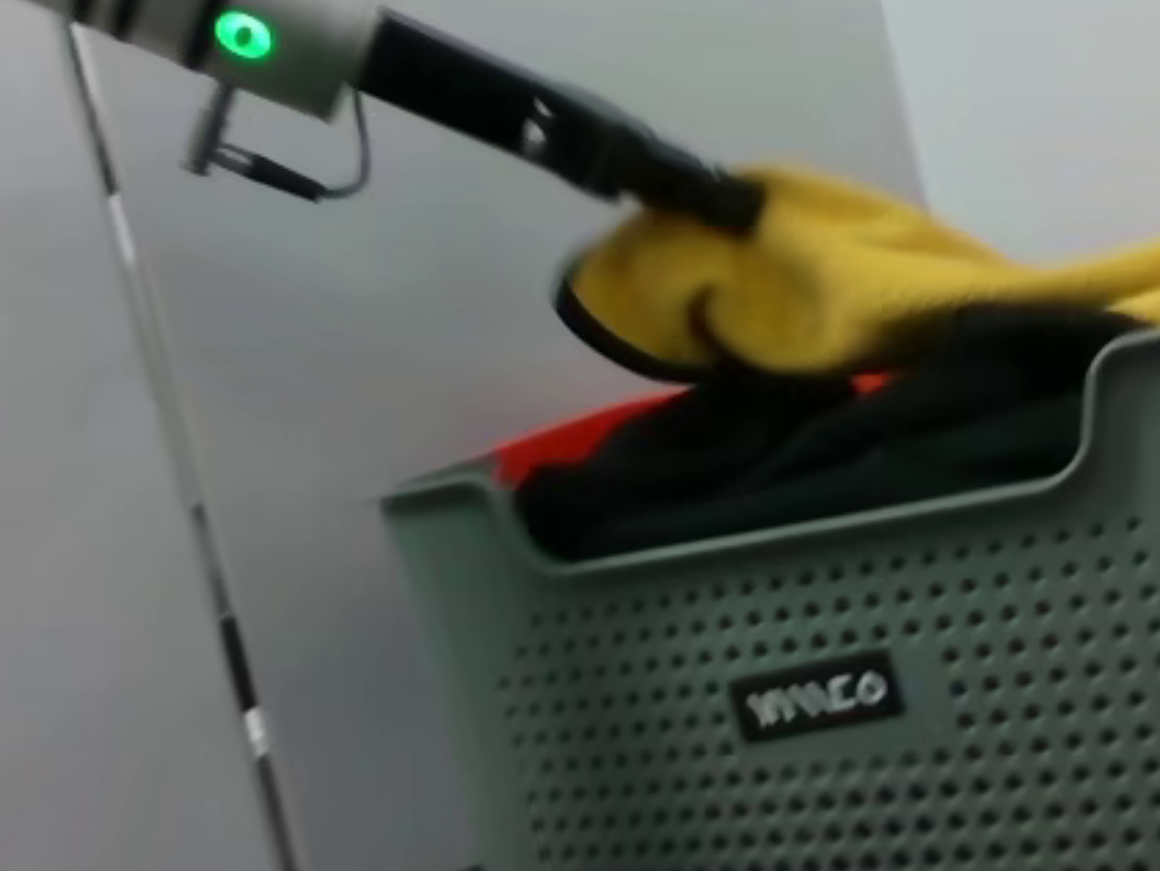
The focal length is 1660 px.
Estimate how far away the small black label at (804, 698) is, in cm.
55.0
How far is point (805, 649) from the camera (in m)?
0.518
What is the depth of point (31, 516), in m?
0.696
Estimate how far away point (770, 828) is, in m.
0.534
